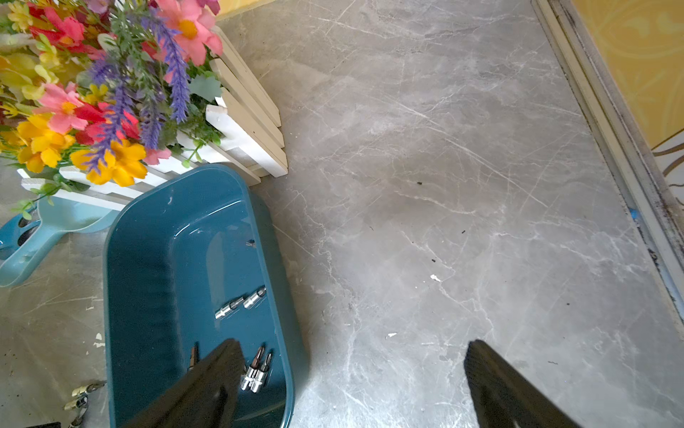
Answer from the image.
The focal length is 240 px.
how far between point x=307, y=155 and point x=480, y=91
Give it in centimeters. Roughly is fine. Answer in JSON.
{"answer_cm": 22}

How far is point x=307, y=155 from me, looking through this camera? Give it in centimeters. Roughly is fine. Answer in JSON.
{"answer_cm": 30}

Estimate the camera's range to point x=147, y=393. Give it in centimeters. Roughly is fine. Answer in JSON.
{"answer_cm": 23}

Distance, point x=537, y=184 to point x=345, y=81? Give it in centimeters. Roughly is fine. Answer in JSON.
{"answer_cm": 25}

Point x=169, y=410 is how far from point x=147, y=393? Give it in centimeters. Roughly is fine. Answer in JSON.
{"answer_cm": 25}

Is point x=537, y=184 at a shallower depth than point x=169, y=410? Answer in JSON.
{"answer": false}

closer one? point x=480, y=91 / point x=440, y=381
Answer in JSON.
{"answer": "point x=440, y=381"}

